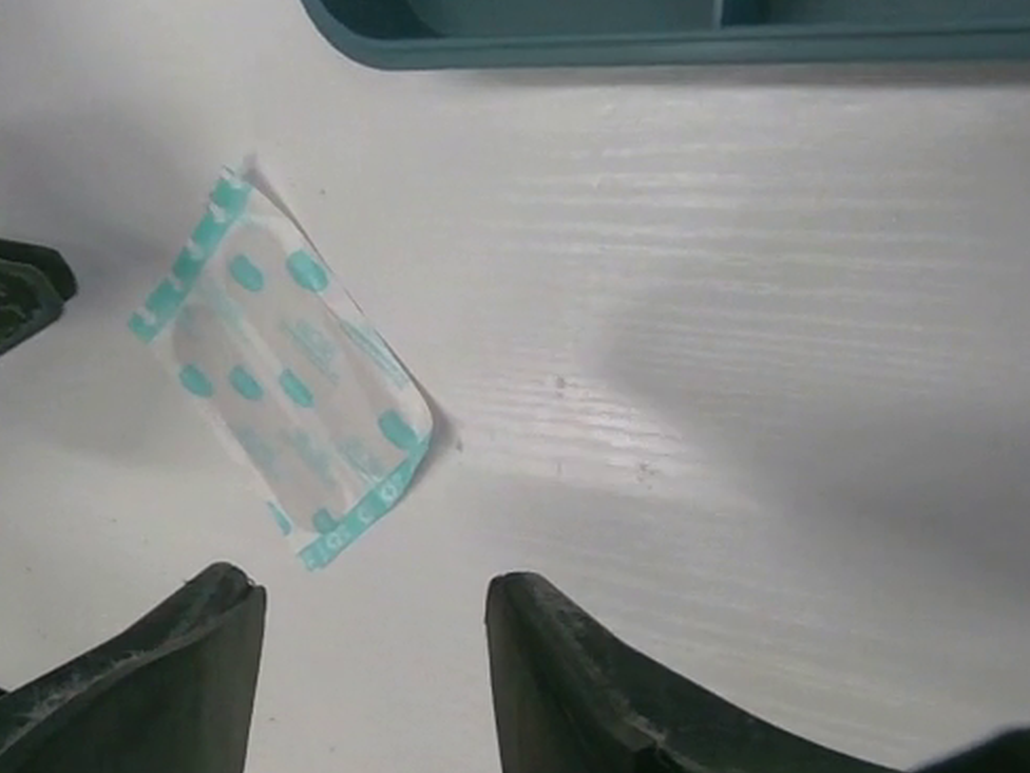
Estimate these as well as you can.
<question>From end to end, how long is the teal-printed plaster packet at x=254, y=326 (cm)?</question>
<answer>8.8 cm</answer>
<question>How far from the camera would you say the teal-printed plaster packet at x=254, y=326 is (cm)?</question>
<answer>23.6 cm</answer>
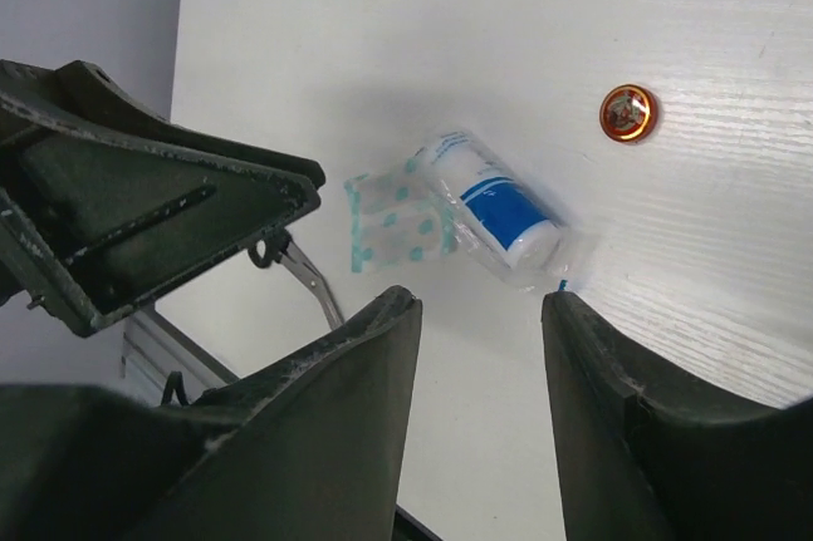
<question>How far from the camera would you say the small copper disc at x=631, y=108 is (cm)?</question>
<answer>24.1 cm</answer>
